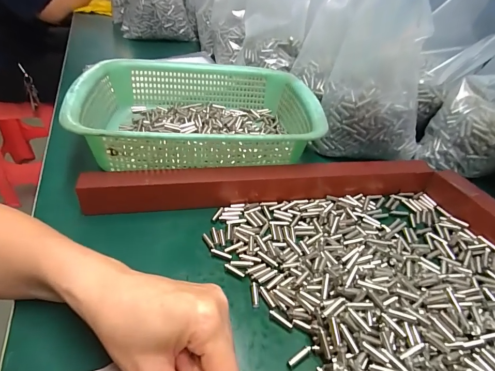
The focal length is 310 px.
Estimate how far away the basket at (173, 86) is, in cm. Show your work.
Endpoints: (58, 117), (322, 107)
Physical size ≈ 36.0 cm
Apparent size = √((322 - 58)² + (117 - 107)²) = 264 px
Distance = focal length · physical size / apparent size = 310 · 36.0 / 264 = 42.3 cm
